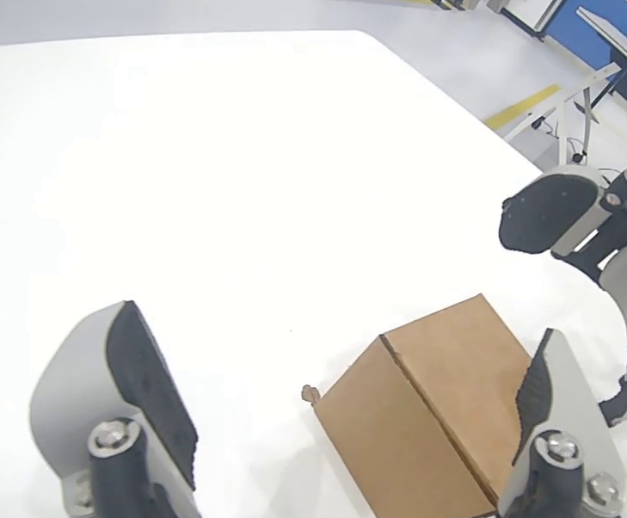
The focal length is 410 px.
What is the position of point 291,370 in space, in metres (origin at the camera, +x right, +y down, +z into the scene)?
(-0.012, 0.065, 0.236)

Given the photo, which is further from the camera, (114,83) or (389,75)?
(389,75)

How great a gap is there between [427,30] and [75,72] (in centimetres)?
378.1

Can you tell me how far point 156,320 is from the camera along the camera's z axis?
0.744ft

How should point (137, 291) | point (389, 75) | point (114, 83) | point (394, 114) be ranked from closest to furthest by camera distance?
point (137, 291) < point (114, 83) < point (394, 114) < point (389, 75)

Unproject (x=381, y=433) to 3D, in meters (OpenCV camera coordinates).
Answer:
(0.032, 0.082, 0.183)

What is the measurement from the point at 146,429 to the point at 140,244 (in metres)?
0.196

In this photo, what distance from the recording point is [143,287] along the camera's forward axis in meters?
0.237

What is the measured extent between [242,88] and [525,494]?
43.4cm

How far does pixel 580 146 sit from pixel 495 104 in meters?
0.665

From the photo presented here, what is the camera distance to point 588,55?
447.4cm

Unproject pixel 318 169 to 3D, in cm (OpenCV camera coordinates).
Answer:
(0.6, -8.1, 38.9)

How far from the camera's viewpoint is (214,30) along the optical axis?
1.995 metres

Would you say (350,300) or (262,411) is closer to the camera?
(262,411)

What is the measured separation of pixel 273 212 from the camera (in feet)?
1.068

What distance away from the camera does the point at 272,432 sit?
206mm

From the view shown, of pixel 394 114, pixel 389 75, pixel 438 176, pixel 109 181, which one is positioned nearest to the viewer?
pixel 109 181

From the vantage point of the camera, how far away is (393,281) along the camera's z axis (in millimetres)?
325

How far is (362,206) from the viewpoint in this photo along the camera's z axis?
0.377 metres

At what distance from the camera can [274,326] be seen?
0.830 feet

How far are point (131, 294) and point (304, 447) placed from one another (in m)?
0.127

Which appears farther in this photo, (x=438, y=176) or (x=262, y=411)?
(x=438, y=176)

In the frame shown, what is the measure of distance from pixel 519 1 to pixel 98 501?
239.44 inches
